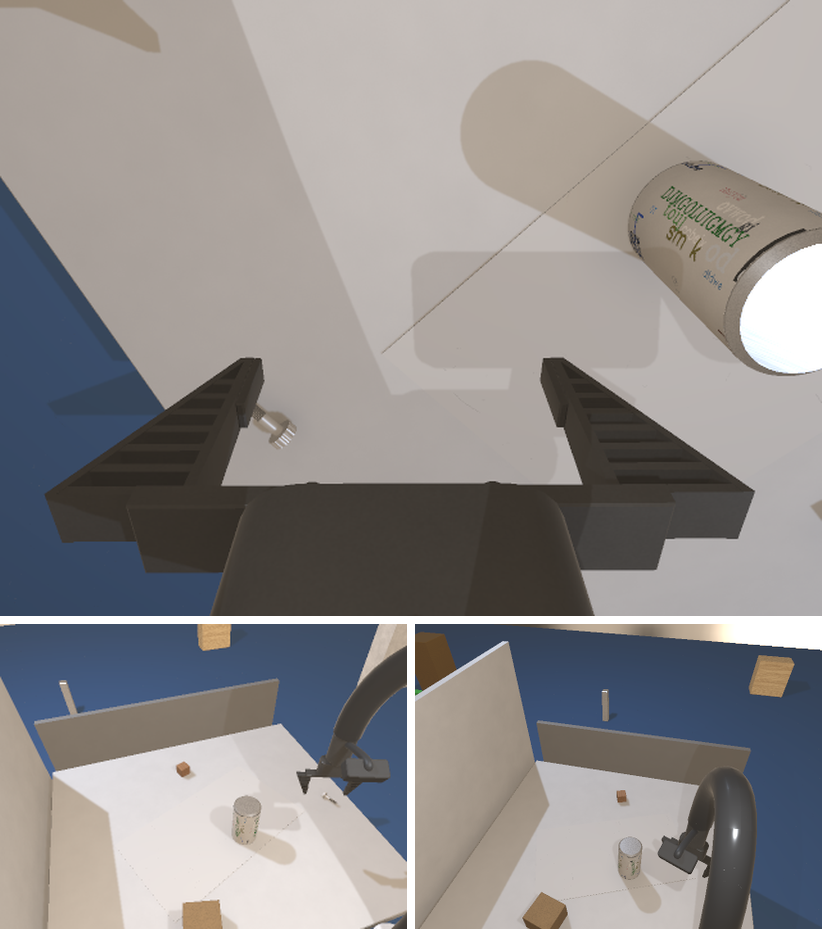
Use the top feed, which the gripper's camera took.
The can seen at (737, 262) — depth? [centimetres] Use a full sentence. The can seen at (737, 262) lies at roughly 23.8 centimetres from the camera.
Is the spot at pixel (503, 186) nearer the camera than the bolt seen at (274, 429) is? yes
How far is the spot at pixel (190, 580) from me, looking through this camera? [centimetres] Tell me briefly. The spot at pixel (190, 580) sits 140.5 centimetres from the camera.
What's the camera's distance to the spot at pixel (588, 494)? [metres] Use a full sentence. In this image, the depth of the spot at pixel (588, 494) is roughly 0.117 metres.
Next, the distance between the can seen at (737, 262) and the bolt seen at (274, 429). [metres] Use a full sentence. In the real scene, the can seen at (737, 262) and the bolt seen at (274, 429) are separated by 0.285 metres, point to point.
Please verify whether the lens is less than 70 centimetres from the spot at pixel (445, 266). yes
